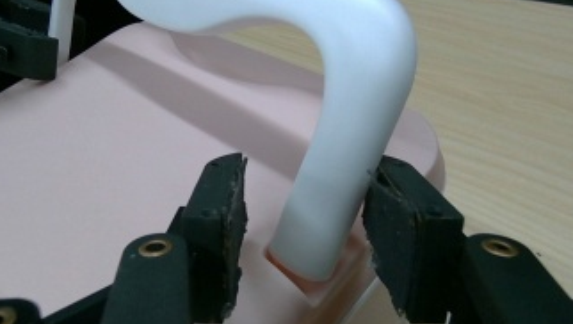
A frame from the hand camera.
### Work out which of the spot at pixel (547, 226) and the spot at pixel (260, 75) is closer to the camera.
the spot at pixel (260, 75)

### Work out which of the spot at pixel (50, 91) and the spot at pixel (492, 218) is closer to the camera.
the spot at pixel (50, 91)

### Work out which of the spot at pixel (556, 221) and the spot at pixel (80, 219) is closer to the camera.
the spot at pixel (80, 219)

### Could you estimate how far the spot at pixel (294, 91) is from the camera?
about 0.173 metres

